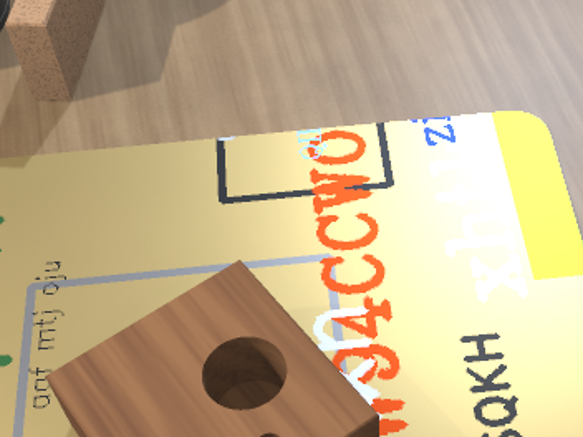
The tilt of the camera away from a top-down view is 40°.
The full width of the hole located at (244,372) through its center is 23mm.
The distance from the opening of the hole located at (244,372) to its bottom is 24mm.
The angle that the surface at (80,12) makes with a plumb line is 0°.
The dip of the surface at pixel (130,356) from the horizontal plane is 0°.
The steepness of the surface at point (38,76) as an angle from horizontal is 90°.
